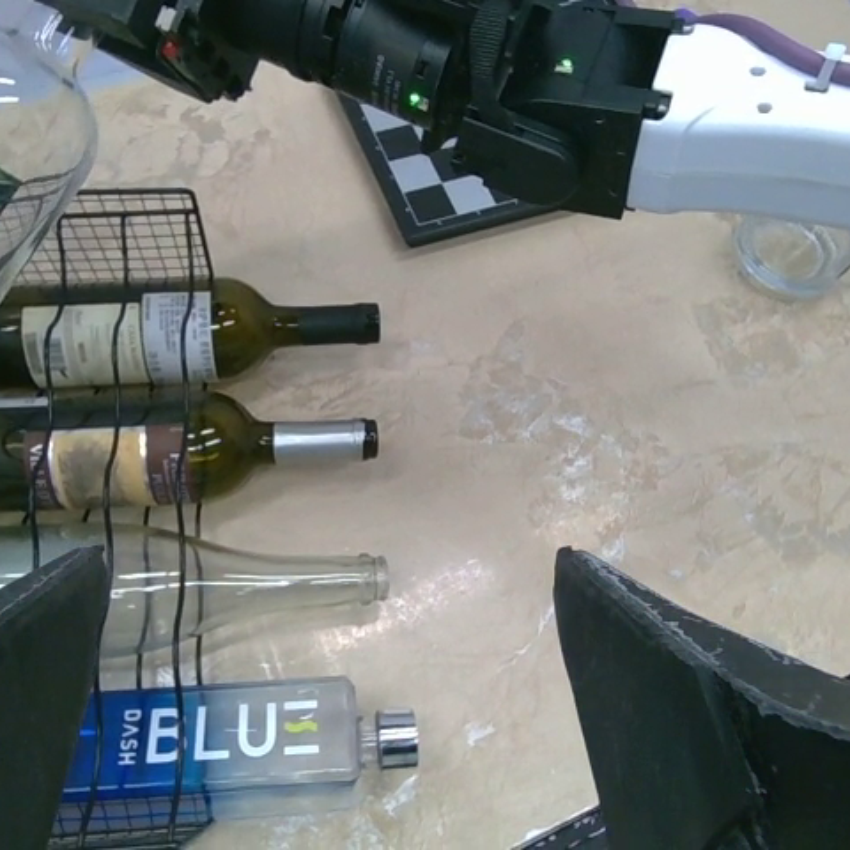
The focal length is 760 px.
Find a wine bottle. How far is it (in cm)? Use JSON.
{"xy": [32, 468], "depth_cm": 46.5}
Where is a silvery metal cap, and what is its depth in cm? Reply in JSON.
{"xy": [394, 718], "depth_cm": 43.7}
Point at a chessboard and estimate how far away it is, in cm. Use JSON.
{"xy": [440, 202], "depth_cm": 64.1}
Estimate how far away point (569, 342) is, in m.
0.617
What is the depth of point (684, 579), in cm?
54.3
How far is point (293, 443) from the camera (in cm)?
50.0
